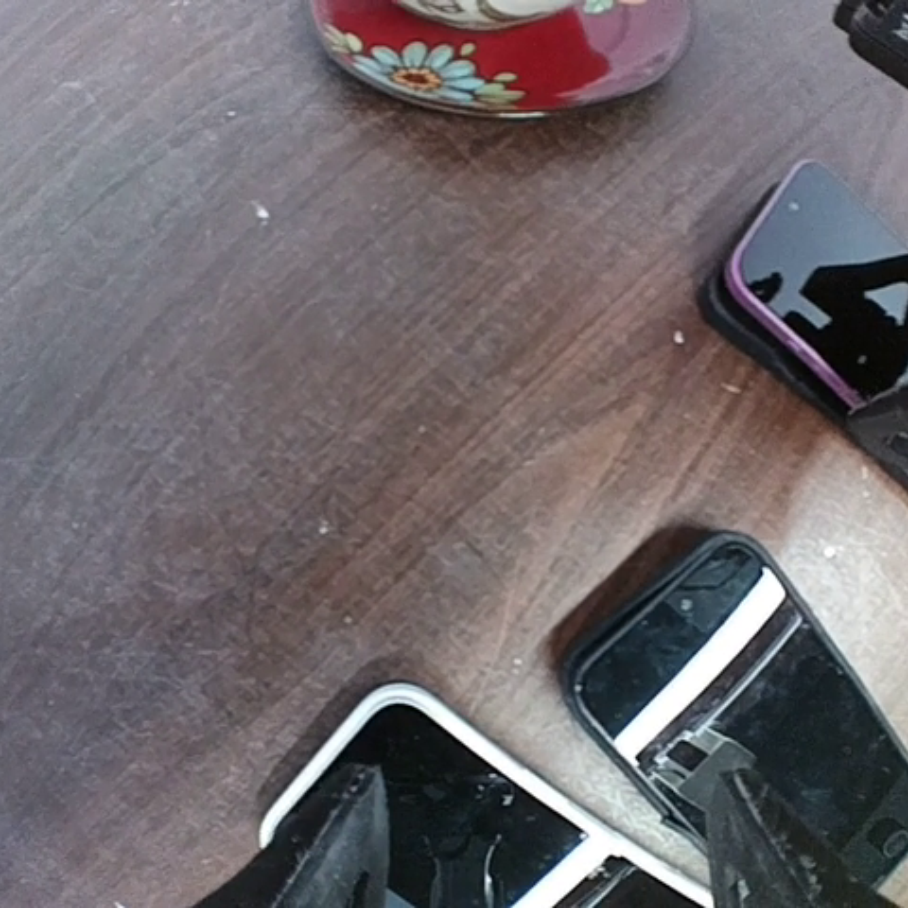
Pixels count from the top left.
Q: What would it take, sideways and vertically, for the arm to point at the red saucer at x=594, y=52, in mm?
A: 18 millimeters to the right and 151 millimeters up
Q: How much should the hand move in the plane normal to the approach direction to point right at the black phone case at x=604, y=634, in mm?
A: 16 millimeters to the right and 28 millimeters down
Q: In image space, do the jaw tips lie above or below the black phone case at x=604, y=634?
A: below
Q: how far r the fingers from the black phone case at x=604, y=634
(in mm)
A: 85 millimeters
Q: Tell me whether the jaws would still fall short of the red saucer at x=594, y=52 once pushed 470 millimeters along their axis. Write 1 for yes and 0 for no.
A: 0
